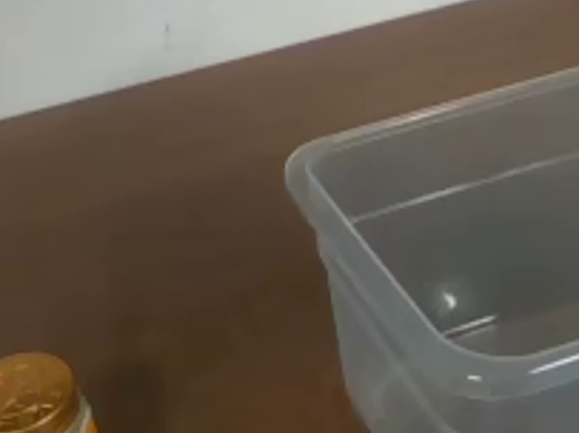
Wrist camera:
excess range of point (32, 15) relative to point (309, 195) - 29.1 cm
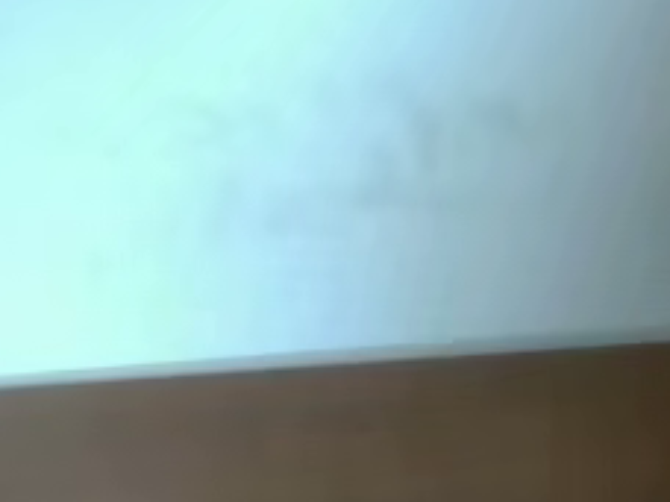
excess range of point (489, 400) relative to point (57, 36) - 9.3 cm
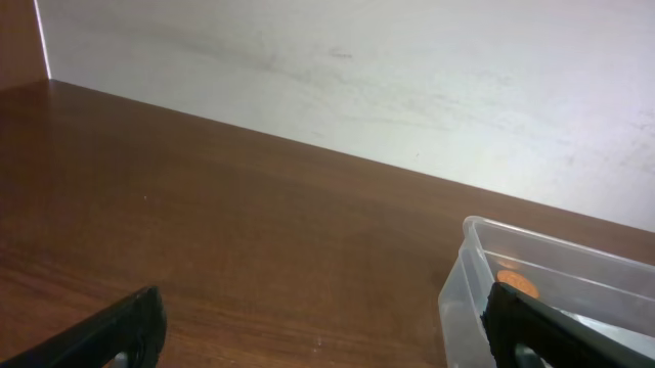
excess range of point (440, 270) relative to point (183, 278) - 9.6 cm
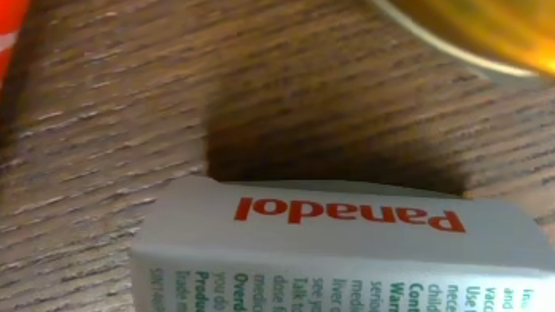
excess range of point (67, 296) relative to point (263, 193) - 2.1 cm
